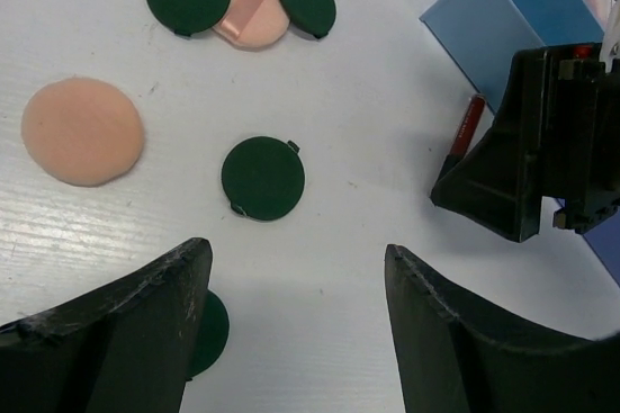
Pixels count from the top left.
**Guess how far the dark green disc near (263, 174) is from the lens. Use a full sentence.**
Looking through the camera, the dark green disc near (263, 174) is about 277 mm away.

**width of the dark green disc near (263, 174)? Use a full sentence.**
To fit around the dark green disc near (263, 174), the fingers should spread 53 mm.

